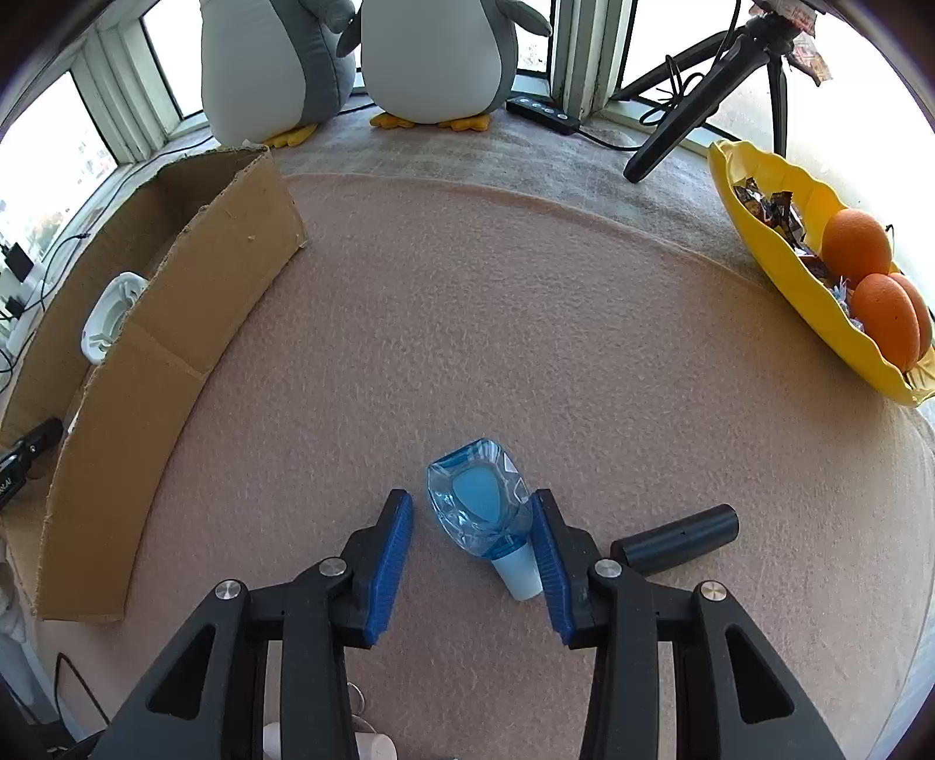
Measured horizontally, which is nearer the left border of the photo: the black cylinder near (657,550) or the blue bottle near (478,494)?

the blue bottle

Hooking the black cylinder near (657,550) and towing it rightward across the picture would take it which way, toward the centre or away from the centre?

away from the centre

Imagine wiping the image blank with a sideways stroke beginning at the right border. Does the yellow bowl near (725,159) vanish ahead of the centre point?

yes

